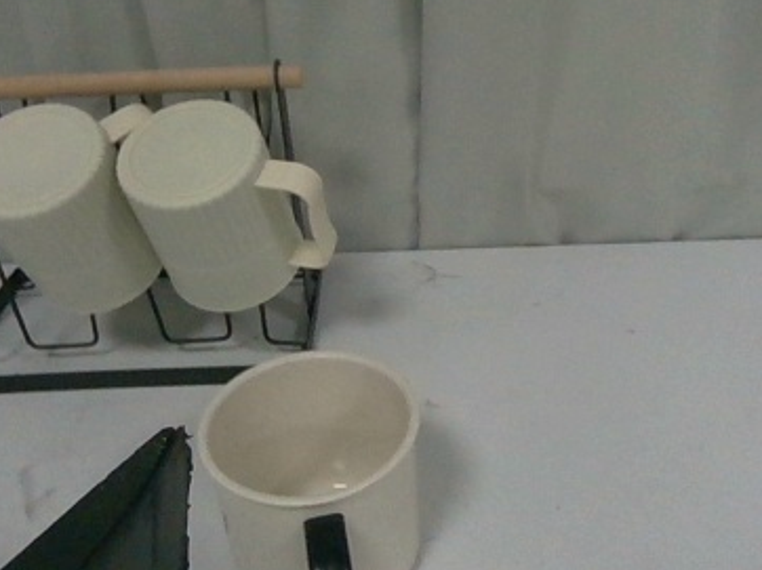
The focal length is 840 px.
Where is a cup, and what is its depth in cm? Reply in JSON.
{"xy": [314, 476], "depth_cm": 44.1}
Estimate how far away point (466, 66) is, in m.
0.535
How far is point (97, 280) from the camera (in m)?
0.458
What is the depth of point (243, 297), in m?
0.473
